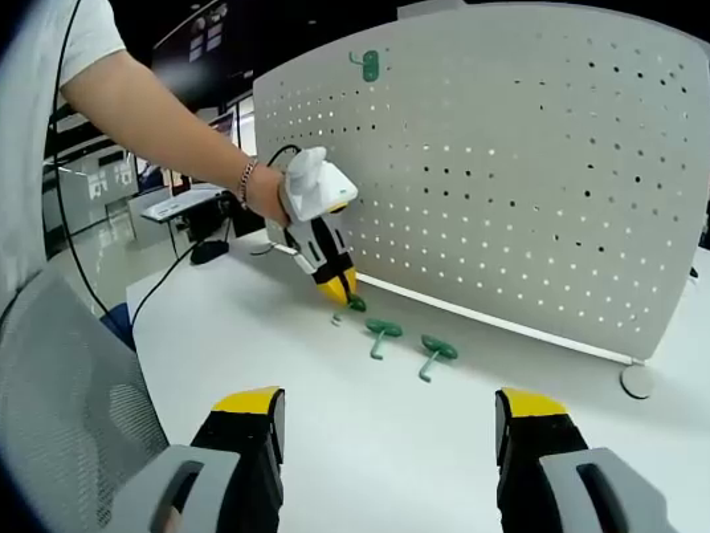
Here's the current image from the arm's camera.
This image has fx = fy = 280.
Prompt: Verify: the point at 245,301 has smaller depth from the camera than the point at 497,301.
Response: no

Prompt: how far away is the point at 404,23 from the point at 159,150
(in cm) Round it. Reply in plain English.
Response: Straight-line distance, the point at 159,150 to the point at 404,23: 32 centimetres.

Prompt: What distance is there between the point at 278,194 and the point at 184,341, in cm? Round it. Reply in plain English.
Response: Straight-line distance, the point at 278,194 to the point at 184,341: 24 centimetres.

Prompt: how far away is the point at 159,150 from the camera in this shot
(in cm) Round it. Reply in plain English.
Response: The camera sees the point at 159,150 at a depth of 24 centimetres.

